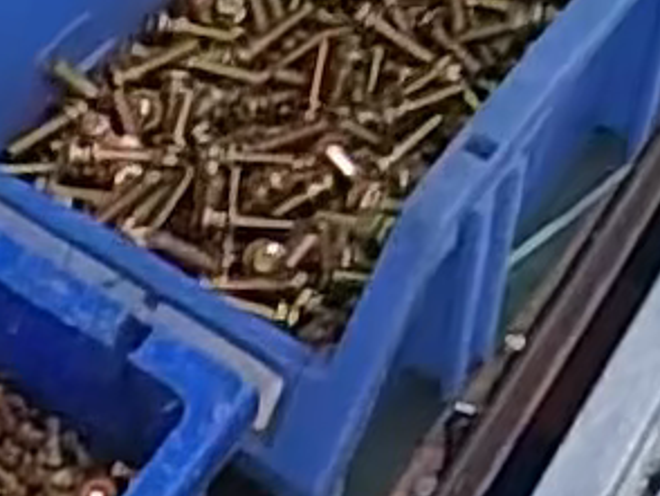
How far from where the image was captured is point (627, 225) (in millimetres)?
404

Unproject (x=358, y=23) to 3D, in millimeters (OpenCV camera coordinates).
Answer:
(7, -55, 387)

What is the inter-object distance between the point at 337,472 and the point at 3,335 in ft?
0.258

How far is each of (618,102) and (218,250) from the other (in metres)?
0.102

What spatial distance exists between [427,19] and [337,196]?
6.0 centimetres

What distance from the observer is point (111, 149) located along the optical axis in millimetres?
359

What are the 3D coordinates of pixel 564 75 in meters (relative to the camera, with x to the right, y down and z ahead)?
(0.047, -0.035, 0.317)

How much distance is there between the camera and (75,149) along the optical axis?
0.356 m

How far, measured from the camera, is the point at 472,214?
0.990ft

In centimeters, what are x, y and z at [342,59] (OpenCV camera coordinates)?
(0.3, -4.5, 37.9)

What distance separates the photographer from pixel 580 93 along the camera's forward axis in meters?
0.335

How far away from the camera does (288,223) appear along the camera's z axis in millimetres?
356

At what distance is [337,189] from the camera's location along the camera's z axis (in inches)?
14.30

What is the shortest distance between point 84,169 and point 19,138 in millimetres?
17

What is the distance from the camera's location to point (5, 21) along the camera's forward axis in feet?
1.123

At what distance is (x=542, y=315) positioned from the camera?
382 millimetres
